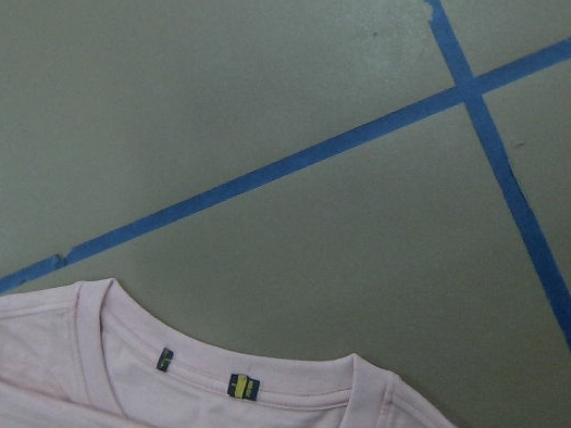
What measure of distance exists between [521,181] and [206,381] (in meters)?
0.201

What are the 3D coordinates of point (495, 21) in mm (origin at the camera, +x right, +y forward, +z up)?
(112, 264, 103)

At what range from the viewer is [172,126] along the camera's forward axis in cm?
31.3

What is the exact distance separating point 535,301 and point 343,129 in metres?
0.133

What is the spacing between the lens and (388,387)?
0.839 feet

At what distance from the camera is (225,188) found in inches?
11.71

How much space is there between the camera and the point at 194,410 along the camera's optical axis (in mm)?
286

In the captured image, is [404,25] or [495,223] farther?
[404,25]

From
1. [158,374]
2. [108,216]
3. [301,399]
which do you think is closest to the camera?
[301,399]

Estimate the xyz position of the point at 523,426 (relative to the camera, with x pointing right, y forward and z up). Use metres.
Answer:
(0.113, 0.237, -0.101)

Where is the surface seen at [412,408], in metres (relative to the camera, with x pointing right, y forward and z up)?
(0.064, 0.251, -0.098)

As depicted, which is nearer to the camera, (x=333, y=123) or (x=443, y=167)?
(x=443, y=167)

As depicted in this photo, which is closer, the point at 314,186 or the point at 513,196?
the point at 513,196

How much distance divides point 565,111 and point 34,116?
12.83 inches

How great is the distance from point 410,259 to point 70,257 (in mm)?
210

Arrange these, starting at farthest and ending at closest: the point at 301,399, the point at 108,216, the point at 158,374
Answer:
the point at 108,216, the point at 158,374, the point at 301,399

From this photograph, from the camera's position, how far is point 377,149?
27.4 cm

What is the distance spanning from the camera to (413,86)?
27.2 centimetres

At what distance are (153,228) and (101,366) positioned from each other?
88 mm

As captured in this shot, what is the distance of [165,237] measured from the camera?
1.000ft

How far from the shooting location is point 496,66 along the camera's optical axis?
0.857ft

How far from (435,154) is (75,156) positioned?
0.226 meters

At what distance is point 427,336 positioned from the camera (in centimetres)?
25.5
